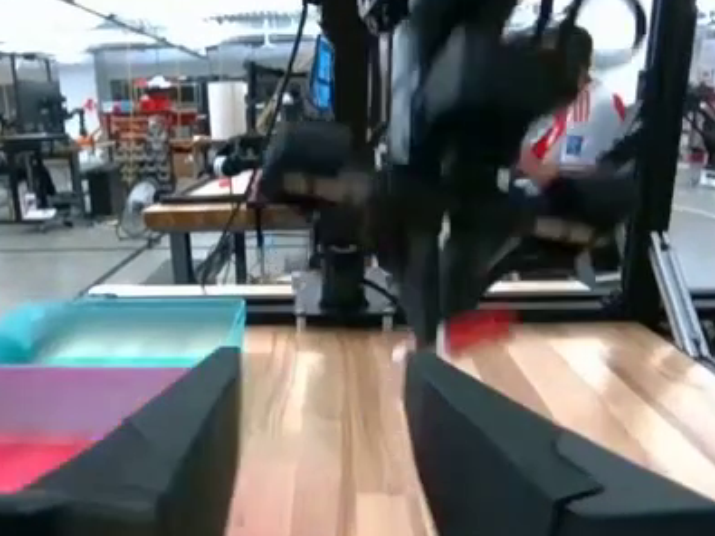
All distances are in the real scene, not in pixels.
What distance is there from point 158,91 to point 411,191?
4.334 m

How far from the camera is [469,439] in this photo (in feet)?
0.272

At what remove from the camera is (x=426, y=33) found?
0.997ft

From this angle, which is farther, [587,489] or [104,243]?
[104,243]

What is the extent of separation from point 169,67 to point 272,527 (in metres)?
4.455

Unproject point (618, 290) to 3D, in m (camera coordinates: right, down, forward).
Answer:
(0.324, 0.029, 0.783)

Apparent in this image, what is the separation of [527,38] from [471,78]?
0.099ft

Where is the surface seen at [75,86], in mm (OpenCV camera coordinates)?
(-2147, -1389, 4229)

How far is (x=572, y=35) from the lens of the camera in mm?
275

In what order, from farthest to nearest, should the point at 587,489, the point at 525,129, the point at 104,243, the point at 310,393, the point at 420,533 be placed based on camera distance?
the point at 104,243 > the point at 310,393 > the point at 420,533 > the point at 525,129 > the point at 587,489

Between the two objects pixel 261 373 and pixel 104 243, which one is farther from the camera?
pixel 104 243

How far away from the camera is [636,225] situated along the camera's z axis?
767 millimetres

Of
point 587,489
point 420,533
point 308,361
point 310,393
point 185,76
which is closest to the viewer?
point 587,489

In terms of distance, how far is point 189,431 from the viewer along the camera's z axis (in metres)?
0.069

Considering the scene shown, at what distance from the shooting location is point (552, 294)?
0.796m

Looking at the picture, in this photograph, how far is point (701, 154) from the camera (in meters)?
4.362

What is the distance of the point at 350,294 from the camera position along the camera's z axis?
0.758m

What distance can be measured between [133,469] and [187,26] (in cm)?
466.3

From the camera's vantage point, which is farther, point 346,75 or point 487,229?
point 346,75

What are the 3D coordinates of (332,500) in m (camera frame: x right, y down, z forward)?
(-0.017, 0.153, 0.383)

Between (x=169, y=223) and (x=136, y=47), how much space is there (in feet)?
11.293

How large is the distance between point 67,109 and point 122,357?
431.0cm

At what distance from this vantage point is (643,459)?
457mm
